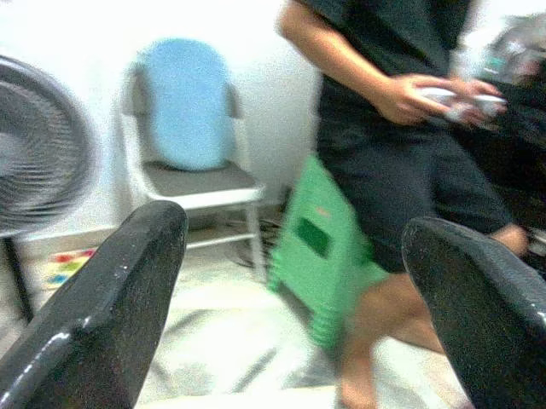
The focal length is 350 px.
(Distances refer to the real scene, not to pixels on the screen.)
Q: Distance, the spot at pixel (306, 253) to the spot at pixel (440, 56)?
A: Roughly 638 mm in a straight line.
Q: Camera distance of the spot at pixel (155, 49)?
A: Looks like 1101 mm.
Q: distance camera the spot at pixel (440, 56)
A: I'd estimate 806 mm.
